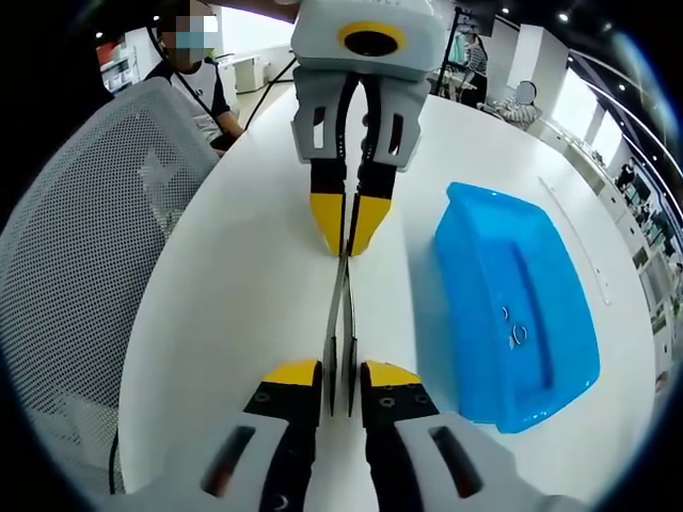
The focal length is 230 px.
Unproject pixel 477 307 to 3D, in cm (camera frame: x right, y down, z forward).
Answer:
(7.7, 2.7, 11.1)

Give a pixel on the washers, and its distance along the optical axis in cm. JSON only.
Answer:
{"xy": [515, 329], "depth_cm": 13.5}

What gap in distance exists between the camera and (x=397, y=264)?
0.17 meters

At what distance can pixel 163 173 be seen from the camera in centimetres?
18.3

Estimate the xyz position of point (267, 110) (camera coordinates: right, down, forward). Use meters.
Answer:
(-0.150, -0.295, 0.355)

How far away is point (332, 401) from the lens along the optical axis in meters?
0.11

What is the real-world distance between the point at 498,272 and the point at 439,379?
0.366 feet

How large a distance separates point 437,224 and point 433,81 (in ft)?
7.03

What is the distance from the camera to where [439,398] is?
11.2cm

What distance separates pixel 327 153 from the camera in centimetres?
12.3

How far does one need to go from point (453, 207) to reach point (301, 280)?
4.66 inches

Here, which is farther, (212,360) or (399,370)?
(212,360)

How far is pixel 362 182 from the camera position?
0.434 feet

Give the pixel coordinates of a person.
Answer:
[187,64]

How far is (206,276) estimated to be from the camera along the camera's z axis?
148mm

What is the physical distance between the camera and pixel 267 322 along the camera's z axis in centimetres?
13.4

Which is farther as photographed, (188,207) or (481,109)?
(481,109)

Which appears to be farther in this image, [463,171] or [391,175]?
[463,171]

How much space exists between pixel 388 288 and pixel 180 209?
0.25 meters
